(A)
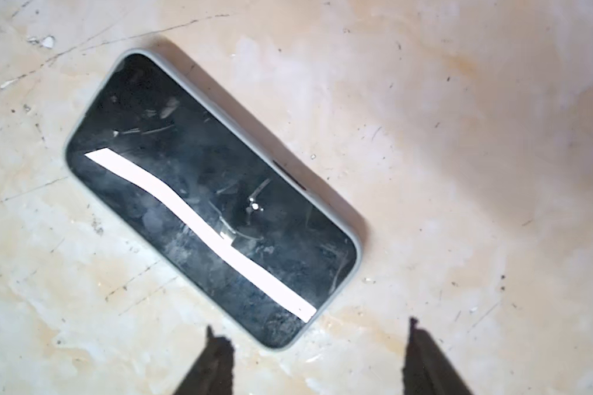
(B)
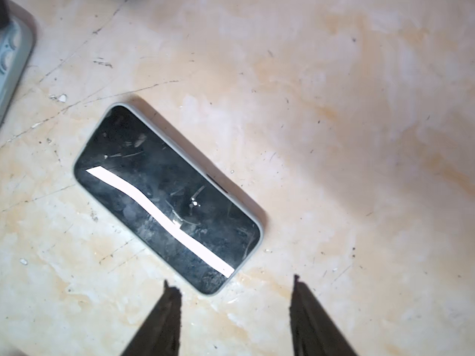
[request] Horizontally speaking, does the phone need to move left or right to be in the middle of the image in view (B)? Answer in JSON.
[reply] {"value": "right"}
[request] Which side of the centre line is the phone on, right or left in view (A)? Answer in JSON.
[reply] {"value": "left"}
